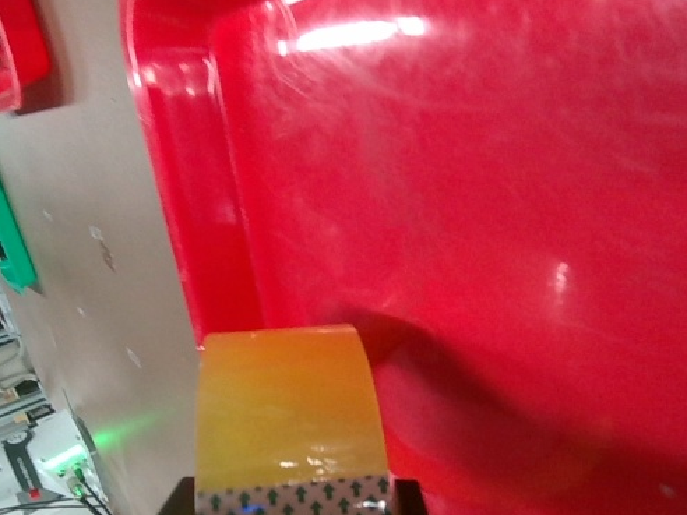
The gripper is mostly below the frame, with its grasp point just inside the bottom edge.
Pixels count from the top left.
> How far is the red tray seen at [508, 175] from the fingertips, broken down into sideways, up-down and forward-back, in centimeters? Digits only. Use signs: + is right and down and forward.
[5.3, -9.6, -1.9]
